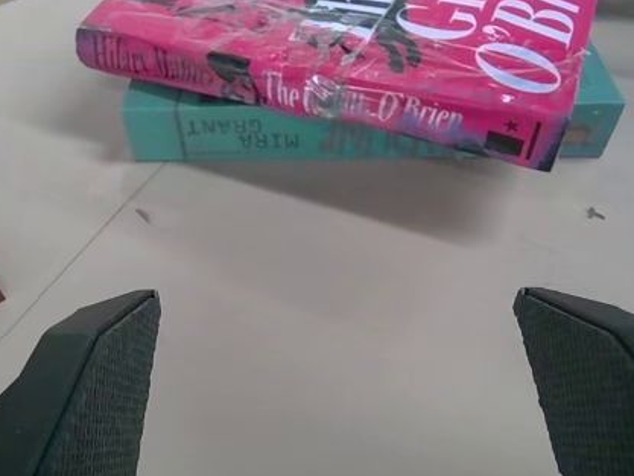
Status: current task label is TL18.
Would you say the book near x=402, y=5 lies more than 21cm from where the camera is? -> Yes
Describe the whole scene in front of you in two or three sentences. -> A bright pink book with a shiny cover lies at an angle on top of a teal book, near the top of the view. They rest on a pale surface with a thin line and a few small dark specks on it. My two dark, textured gripper fingers show at the lower left and lower right.
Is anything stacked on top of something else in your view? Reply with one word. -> Yes
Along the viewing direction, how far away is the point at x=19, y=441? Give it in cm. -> 5.9
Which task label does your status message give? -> The task label is TL18.
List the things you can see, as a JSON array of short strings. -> ["pink book", "teal book", "pale surface", "two dark gripper fingers"]
